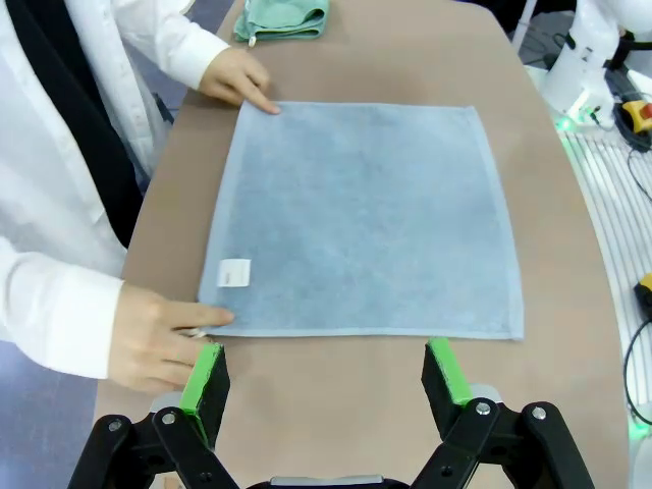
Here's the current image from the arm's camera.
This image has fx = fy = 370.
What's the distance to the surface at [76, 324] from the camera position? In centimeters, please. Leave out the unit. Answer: 24.0
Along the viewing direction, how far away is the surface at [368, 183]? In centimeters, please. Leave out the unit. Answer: 43.7
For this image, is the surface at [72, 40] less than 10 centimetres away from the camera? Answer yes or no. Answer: no
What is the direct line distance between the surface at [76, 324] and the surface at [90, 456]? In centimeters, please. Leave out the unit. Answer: 21.6
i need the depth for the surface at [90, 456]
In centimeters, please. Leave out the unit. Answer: 7.1
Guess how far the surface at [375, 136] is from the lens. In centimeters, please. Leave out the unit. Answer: 47.4
